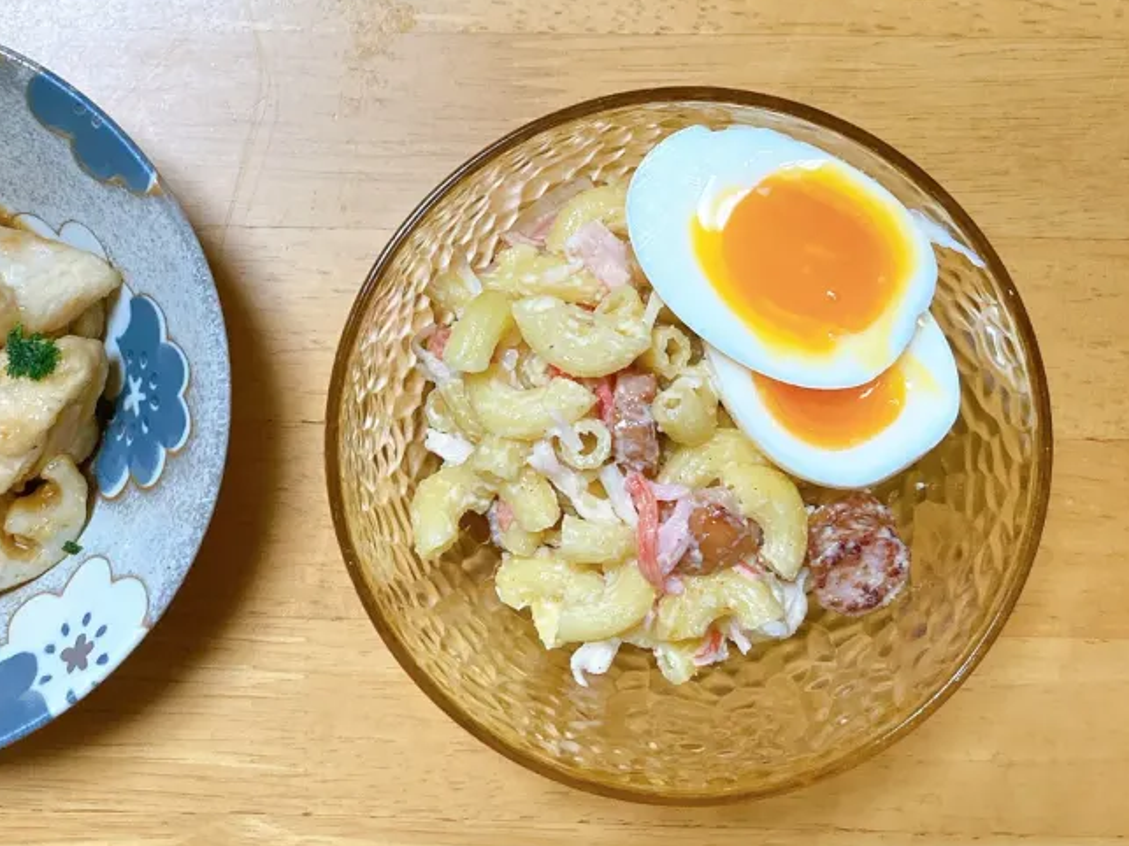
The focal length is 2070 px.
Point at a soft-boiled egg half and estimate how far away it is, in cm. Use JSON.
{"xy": [780, 255], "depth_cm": 37.0}
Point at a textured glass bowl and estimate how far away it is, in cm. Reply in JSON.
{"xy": [768, 685], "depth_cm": 38.8}
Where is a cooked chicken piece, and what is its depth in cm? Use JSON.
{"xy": [27, 269], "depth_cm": 38.4}
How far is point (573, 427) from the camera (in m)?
0.371
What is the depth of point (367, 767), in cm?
41.0
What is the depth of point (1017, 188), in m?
0.410
